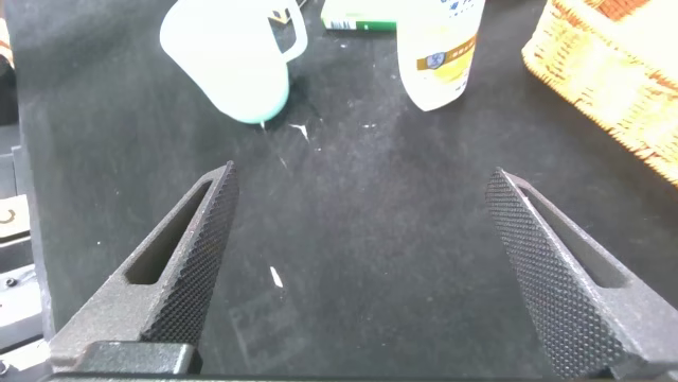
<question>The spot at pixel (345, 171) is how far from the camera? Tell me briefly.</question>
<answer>The spot at pixel (345, 171) lies at roughly 11.4 inches from the camera.</answer>
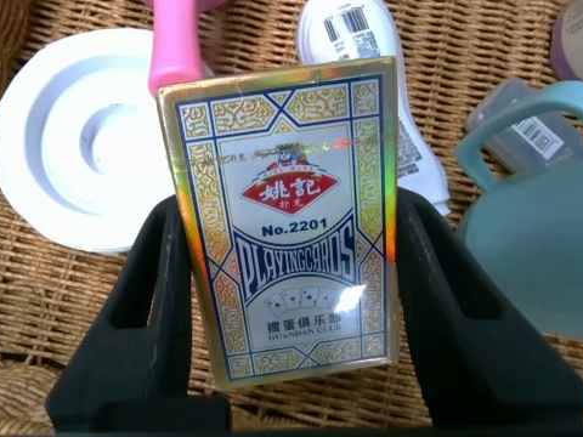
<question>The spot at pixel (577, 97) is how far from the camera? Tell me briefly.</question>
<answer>The spot at pixel (577, 97) lies at roughly 5.8 inches from the camera.</answer>
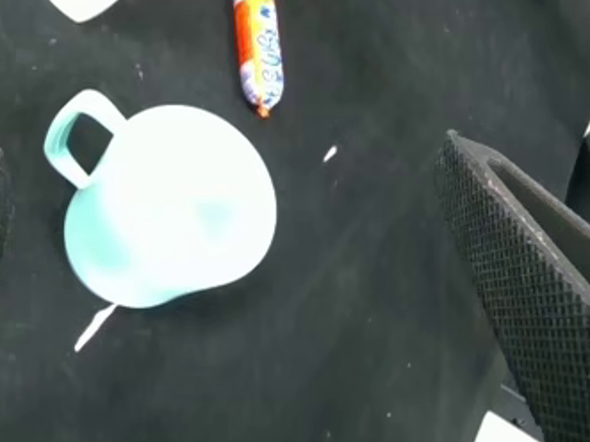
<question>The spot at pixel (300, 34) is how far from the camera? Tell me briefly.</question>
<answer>The spot at pixel (300, 34) lies at roughly 17.1 inches from the camera.</answer>
